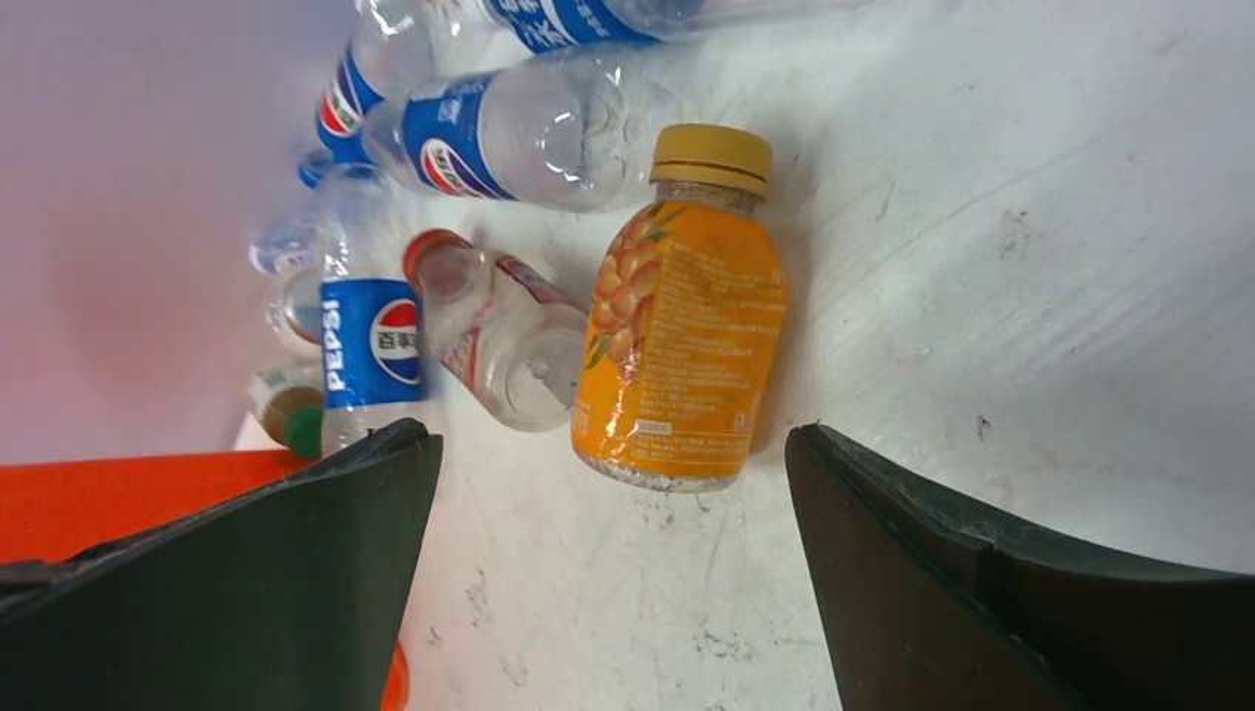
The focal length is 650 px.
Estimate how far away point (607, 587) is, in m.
0.301
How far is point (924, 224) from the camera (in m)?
0.197
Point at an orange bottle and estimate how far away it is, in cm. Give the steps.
Position in the image: (690, 292)
Opposite edges: (650, 487), (726, 128)
Apparent size = sqrt((726 - 650)^2 + (487 - 128)^2) = 367 px
Physical size: about 11.7 cm
Depth = focal length * physical size / apparent size = 650 * 11.7 / 367 = 20.7 cm
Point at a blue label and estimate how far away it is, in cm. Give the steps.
Position in the image: (372, 374)
Opposite edges: (366, 278), (375, 402)
Apparent size = sqrt((375 - 366)^2 + (402 - 278)^2) = 124 px
Physical size: about 7.4 cm
Depth = focal length * physical size / apparent size = 650 * 7.4 / 124 = 38.8 cm
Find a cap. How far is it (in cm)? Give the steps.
Position in the image: (708, 154)
Opposite edges: (655, 149), (770, 165)
Apparent size = sqrt((770 - 655)^2 + (165 - 149)^2) = 116 px
Physical size: about 3.8 cm
Depth = focal length * physical size / apparent size = 650 * 3.8 / 116 = 21.3 cm
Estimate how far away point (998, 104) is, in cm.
18.1
